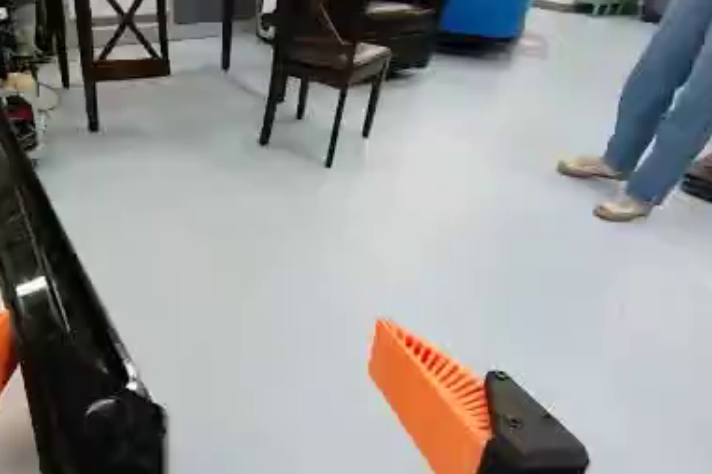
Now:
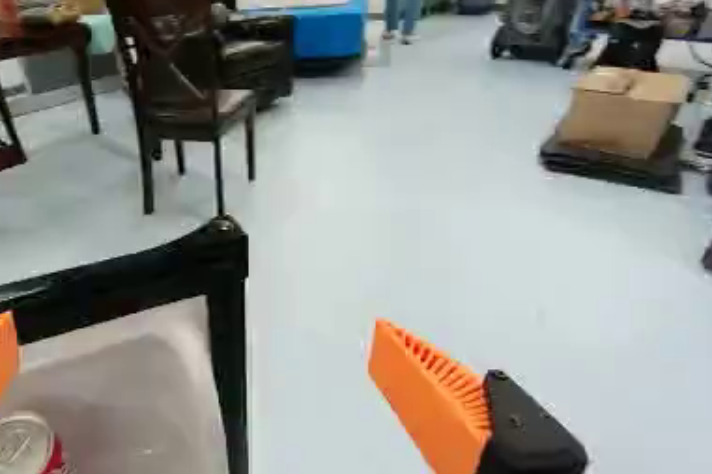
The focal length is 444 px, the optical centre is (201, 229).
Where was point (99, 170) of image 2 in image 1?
[226, 100]
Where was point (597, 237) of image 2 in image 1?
[711, 262]
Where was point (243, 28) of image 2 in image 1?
out of view
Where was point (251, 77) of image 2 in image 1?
[389, 40]
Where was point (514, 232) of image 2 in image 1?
[624, 237]
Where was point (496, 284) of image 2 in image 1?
[586, 274]
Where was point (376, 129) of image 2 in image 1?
[508, 117]
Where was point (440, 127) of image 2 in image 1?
[579, 129]
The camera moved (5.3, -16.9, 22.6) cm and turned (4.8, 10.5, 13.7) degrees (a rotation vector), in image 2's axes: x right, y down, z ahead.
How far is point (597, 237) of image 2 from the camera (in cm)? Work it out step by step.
In image 1: (711, 262)
Lens distortion: too large to triangulate
Depth by eye ≈ 157.7 cm
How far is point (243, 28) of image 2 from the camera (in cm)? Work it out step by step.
In image 1: out of view, so can't triangulate
Depth by eye ≈ 300.7 cm
